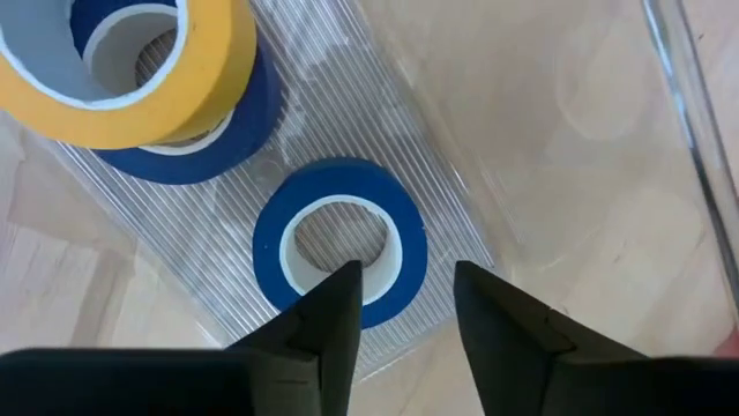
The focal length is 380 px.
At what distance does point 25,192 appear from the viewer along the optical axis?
14.3cm

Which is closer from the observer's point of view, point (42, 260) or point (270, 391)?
point (270, 391)

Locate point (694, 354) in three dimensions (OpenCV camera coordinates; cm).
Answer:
(17.4, 7.7, 20.0)

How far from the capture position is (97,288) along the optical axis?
157 mm

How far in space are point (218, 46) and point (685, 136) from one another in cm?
19.2

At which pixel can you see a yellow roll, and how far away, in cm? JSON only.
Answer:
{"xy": [127, 58], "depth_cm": 12.3}

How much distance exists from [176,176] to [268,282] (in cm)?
4.9

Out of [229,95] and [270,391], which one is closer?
[270,391]

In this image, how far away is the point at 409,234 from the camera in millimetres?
137

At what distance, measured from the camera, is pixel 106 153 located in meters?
0.115

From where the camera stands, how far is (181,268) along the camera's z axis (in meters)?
0.158

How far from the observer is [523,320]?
0.069 m

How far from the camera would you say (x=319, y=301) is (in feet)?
0.252

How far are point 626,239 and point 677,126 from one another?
0.178ft

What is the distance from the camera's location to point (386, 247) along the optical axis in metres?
0.159

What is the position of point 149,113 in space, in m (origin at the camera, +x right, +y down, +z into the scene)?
(-0.054, -0.024, 0.089)

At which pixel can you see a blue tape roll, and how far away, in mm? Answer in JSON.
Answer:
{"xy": [338, 240], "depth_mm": 161}

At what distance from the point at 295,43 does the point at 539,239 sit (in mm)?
134

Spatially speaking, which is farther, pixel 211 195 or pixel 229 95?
pixel 211 195
